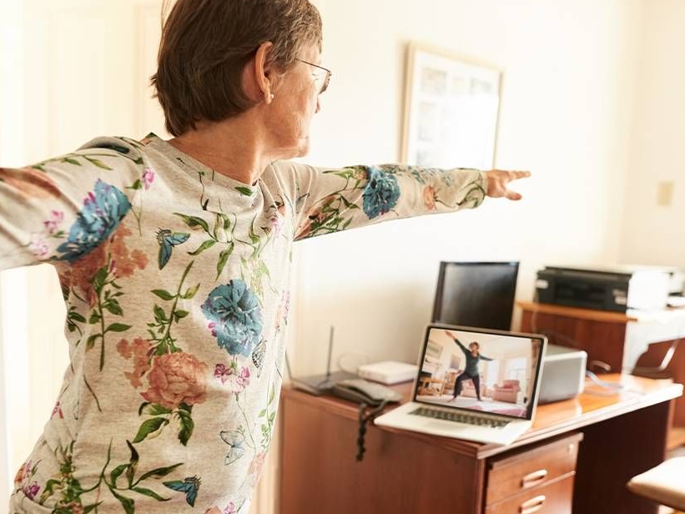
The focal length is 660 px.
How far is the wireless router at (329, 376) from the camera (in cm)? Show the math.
Endpoints: (335, 327), (291, 387)
True span ≈ 24.7 cm
Span in pixels = sqrt((335 - 291)^2 + (387 - 327)^2) = 74 px
Depth = focal length * true span / span in pixels = 660 * 24.7 / 74 = 220.3 cm
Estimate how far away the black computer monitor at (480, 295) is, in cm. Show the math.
Endpoints: (435, 295), (515, 295)
True span ≈ 30.3 cm
Span in pixels = 515 - 435 = 80 px
Depth = focal length * true span / span in pixels = 660 * 30.3 / 80 = 250.0 cm
